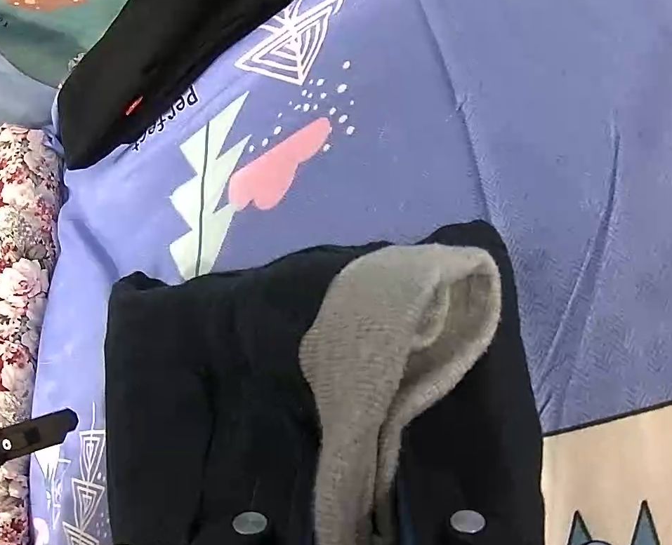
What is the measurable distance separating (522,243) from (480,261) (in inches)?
2.84

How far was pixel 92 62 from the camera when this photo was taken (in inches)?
14.80

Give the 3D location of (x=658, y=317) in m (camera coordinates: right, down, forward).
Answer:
(0.109, 0.011, 0.117)

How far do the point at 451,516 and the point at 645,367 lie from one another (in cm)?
9.3

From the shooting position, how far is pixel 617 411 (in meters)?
0.116

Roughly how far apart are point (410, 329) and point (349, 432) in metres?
0.026

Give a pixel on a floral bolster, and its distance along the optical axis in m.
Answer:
(1, 294), 0.502 m

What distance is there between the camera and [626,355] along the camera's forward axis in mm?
121

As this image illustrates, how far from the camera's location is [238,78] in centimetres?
33.8

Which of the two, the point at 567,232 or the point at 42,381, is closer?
the point at 567,232

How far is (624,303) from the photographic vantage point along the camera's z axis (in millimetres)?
126

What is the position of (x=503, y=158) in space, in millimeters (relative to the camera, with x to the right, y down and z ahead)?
(72, -51, 175)

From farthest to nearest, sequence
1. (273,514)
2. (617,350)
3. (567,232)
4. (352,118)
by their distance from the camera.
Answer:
(352,118) → (567,232) → (617,350) → (273,514)

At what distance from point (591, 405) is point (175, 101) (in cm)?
40.9

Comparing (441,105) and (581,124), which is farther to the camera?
(441,105)

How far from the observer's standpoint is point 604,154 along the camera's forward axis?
5.73 inches

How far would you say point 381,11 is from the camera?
256 millimetres

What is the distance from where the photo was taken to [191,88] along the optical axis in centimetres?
36.6
